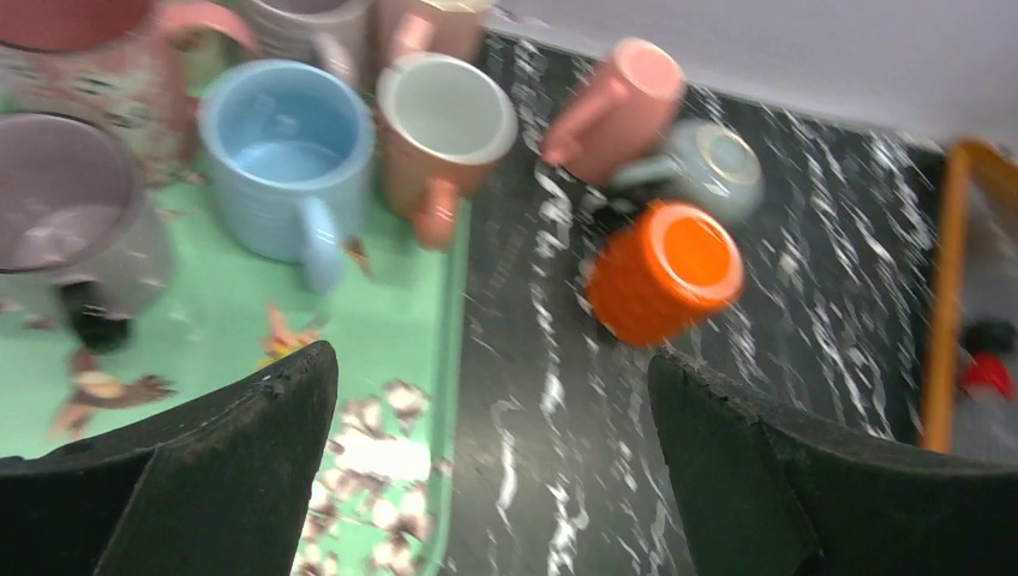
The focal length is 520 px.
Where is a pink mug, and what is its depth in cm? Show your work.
Location: (612, 120)
Edge pixels: (571, 174), (668, 56)
Size in the image = sqrt((668 - 571)^2 + (174 - 56)^2) = 153 px
Physical size ≈ 12.0 cm
Distance = focal length * physical size / size in the image = 520 * 12.0 / 153 = 40.8 cm
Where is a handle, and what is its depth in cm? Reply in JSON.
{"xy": [323, 234], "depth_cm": 28.8}
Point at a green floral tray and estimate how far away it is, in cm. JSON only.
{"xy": [390, 317], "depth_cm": 36.2}
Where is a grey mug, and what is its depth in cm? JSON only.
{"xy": [87, 252], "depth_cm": 23.8}
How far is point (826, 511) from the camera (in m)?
0.068
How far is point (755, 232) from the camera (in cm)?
51.5
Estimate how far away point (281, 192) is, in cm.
28.6
